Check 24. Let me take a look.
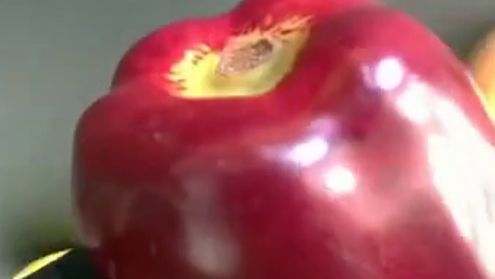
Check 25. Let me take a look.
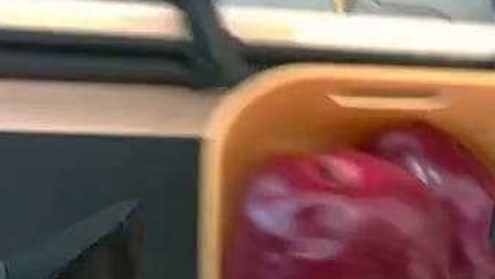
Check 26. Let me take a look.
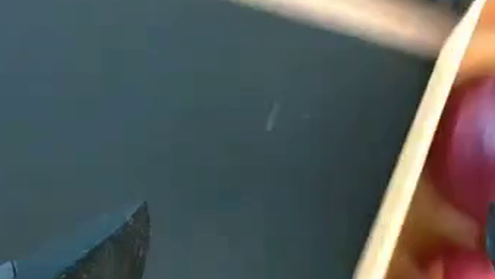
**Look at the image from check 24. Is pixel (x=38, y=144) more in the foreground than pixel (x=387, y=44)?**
no

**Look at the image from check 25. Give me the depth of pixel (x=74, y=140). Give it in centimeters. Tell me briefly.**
Pixel (x=74, y=140) has a depth from the camera of 25.8 centimetres.

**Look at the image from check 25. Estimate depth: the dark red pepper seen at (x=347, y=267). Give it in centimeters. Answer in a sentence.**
The depth at the dark red pepper seen at (x=347, y=267) is 16.9 centimetres.

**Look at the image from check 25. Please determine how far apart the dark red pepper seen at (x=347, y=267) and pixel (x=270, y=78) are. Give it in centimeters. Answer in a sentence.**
The dark red pepper seen at (x=347, y=267) and pixel (x=270, y=78) are 8.3 centimetres apart.

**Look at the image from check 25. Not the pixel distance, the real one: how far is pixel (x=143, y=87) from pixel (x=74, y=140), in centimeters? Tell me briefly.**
Pixel (x=143, y=87) and pixel (x=74, y=140) sit about 4.6 centimetres from each other.

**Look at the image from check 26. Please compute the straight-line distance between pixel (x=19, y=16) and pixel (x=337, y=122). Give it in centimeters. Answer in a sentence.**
The actual distance between pixel (x=19, y=16) and pixel (x=337, y=122) is close to 19.3 centimetres.

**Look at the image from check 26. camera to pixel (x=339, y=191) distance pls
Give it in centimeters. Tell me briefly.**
Pixel (x=339, y=191) lies at roughly 27.1 centimetres from the camera.

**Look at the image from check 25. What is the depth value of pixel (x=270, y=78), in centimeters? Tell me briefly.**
Measured from the camera, pixel (x=270, y=78) is 20.1 centimetres away.

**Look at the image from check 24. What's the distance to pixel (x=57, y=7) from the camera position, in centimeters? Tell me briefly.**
Pixel (x=57, y=7) appears at a camera distance of 17.6 centimetres.

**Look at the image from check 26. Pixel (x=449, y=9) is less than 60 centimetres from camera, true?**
yes

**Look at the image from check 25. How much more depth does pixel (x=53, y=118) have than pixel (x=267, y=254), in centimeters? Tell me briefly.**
Depth-wise, pixel (x=53, y=118) exceeds pixel (x=267, y=254) by 7.9 centimetres.

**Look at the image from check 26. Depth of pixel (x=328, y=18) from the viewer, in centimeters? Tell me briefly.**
Looking through the camera, pixel (x=328, y=18) is about 27.9 centimetres away.

